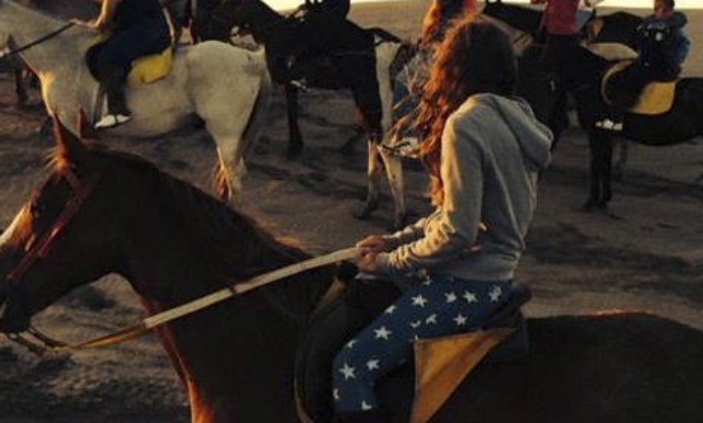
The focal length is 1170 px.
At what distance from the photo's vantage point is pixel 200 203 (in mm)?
4598

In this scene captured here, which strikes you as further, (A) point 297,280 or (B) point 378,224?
(B) point 378,224

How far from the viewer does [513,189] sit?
430cm

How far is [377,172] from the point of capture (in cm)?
1485

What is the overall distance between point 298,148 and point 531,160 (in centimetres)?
1270

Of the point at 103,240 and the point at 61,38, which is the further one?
the point at 61,38

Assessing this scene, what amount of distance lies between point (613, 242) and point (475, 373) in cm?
1032

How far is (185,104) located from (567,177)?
6398 mm

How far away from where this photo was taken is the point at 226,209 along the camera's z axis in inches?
183

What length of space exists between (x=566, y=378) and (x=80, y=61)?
10.0 m

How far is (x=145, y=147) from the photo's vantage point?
16.6m

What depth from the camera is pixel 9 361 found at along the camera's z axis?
912 centimetres

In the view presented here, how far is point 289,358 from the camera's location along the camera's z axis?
15.0ft

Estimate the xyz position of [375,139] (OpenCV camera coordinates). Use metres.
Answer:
(0.31, -0.94, 15.26)

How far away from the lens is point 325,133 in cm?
1818

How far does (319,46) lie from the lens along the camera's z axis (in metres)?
15.8

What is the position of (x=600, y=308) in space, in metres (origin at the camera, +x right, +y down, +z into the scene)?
(2.39, 0.93, 11.38)

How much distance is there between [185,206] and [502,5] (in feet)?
43.0

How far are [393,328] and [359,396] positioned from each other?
10.9 inches

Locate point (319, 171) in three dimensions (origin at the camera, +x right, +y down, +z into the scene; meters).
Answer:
(-0.44, -0.56, 16.24)

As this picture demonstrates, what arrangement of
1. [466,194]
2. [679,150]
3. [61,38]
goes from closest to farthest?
[466,194] < [61,38] < [679,150]

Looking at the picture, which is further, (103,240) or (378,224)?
(378,224)

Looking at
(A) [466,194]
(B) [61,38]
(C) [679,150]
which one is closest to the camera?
(A) [466,194]
